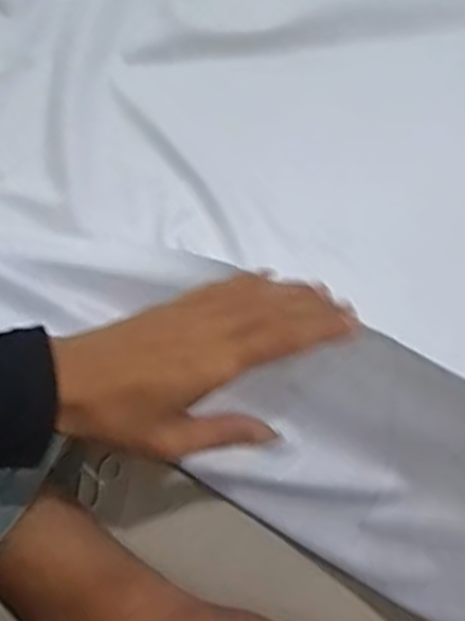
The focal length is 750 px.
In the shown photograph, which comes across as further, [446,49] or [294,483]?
[446,49]

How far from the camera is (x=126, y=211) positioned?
566 mm

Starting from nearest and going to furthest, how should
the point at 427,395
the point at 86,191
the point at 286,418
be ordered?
the point at 427,395 < the point at 286,418 < the point at 86,191

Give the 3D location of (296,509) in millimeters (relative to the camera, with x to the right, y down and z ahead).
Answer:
(39, 123, 521)

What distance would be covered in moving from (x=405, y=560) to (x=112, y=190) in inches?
12.39

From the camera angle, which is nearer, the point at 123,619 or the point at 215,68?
the point at 123,619

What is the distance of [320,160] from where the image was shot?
23.61 inches

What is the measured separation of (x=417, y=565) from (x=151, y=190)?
0.305 meters

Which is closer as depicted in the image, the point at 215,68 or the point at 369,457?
the point at 369,457

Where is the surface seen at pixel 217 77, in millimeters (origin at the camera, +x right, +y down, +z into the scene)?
(-11, -190, 594)

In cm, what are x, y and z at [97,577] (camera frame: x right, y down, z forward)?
(-8.0, 15.2, 47.3)

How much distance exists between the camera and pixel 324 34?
603mm

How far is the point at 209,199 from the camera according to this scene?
1.920 ft

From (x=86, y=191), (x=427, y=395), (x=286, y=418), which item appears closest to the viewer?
(x=427, y=395)

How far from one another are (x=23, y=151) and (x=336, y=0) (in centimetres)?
29.1

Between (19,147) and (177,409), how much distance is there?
0.283 m

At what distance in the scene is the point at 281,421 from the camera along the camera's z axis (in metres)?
0.508

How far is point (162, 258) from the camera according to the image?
526mm

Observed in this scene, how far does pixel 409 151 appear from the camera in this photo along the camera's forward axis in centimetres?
60.3

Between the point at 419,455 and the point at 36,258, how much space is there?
11.21 inches

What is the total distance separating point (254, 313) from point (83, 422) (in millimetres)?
106

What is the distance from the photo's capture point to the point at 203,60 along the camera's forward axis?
23.37 inches

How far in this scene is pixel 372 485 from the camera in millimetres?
494
